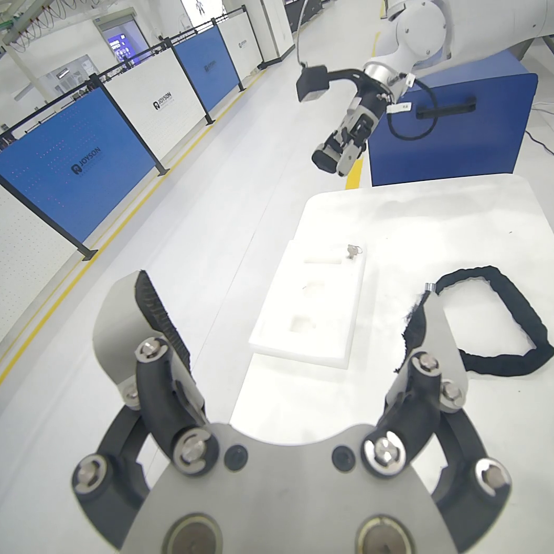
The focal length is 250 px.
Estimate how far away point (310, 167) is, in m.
2.184
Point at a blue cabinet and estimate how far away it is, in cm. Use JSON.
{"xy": [445, 131], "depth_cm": 65.9}
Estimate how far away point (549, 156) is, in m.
1.441
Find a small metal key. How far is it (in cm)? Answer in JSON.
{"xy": [353, 253], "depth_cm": 58.9}
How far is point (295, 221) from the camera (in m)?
1.797
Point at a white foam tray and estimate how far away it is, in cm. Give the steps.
Location: (309, 308)
Endpoints: (268, 291), (357, 306)
Span in pixels = √((357 − 268)² + (306 − 291)²) = 90 px
Actual span ≈ 20.5 cm
Distance from the camera = focal length × actual span ÷ span in pixels = 250 × 20.5 ÷ 90 = 56.9 cm
